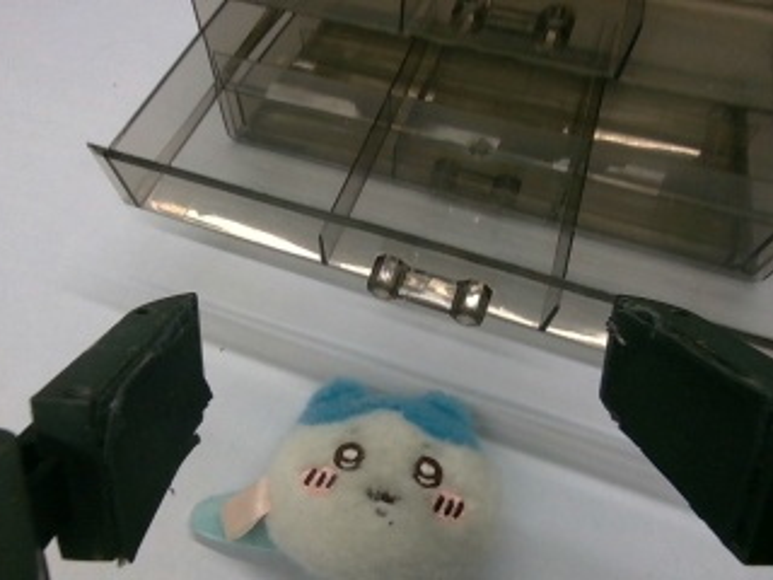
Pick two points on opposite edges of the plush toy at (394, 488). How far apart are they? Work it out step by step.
Real size ≈ 6.3 cm
Edges: (268, 468), (499, 505)
Size in the image = √((499 − 268)² + (505 − 468)²) = 234 px
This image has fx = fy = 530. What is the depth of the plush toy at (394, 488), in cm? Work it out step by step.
Distance = focal length × real size ÷ size in the image = 530 × 6.3 ÷ 234 = 14.3 cm
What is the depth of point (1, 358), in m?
0.19
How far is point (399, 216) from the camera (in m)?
0.23
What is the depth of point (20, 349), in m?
0.19
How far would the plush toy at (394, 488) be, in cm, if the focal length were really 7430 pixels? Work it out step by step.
Distance = focal length × real size ÷ size in the image = 7430 × 6.3 ÷ 234 = 200.0 cm
